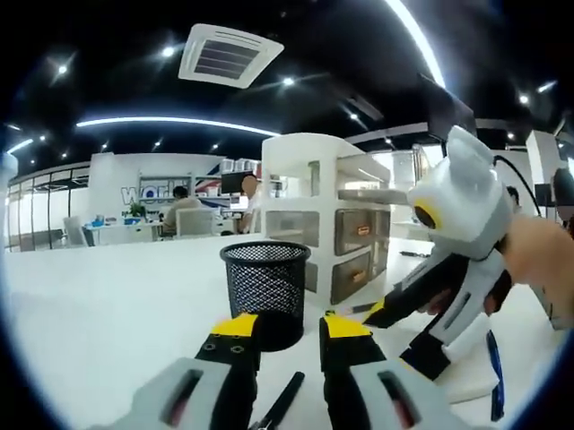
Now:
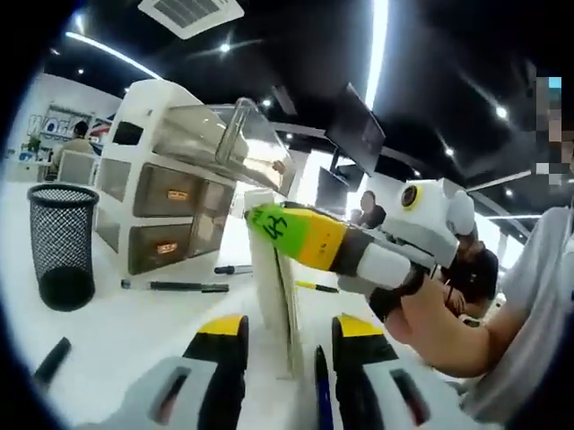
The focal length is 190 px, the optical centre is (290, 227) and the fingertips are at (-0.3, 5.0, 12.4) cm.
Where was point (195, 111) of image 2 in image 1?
[360, 157]
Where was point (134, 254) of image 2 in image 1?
[335, 288]
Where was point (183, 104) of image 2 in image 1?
[348, 153]
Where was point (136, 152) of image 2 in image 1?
[321, 202]
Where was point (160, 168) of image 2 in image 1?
[348, 211]
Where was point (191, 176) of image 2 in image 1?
[366, 211]
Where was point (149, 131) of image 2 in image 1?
[328, 181]
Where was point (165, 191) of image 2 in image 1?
[355, 229]
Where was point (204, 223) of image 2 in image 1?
[376, 249]
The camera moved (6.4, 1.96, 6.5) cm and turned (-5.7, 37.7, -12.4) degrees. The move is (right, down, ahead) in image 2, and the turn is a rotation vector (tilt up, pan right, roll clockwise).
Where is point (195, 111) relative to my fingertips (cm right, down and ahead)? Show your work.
Same point in image 1: (360, 157)
Lens distortion: too large to triangulate
Estimated depth ≈ 13.6 cm
Right of the camera ≈ -8.9 cm
Down from the camera ≈ -10.8 cm
From the fingertips = (right, down, depth) - fingertips = (-8.9, -10.8, 13.6) - (-0.3, 5.0, 12.4) = (-8.6, -15.8, 1.2) cm
Is that point where the fingertips would close? no
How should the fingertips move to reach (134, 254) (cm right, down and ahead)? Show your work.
Same point in image 1: (335, 288)
Lens distortion: too large to triangulate
Estimated depth ≈ 16.0 cm
Right of the camera ≈ -17.7 cm
Down from the camera ≈ 3.1 cm
From the fingertips = (right, down, depth) - fingertips = (-17.7, 3.1, 16.0) - (-0.3, 5.0, 12.4) = (-17.4, -1.9, 3.6) cm
Is that point where the fingertips would close? no
